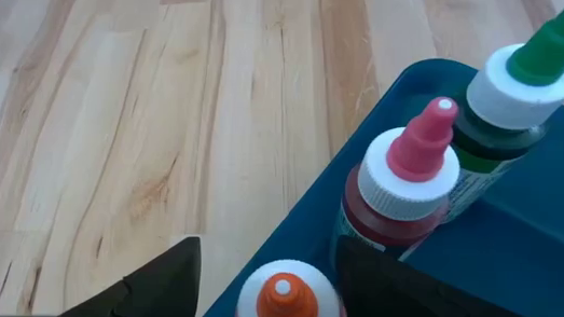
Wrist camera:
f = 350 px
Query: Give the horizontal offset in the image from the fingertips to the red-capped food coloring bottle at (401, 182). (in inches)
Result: 1.4 right
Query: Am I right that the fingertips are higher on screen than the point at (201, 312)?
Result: yes
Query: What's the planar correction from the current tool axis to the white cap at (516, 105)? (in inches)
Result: 3.2 right, then 1.7 up
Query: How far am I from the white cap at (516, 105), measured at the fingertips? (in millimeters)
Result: 94
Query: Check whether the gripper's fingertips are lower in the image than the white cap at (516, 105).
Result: yes
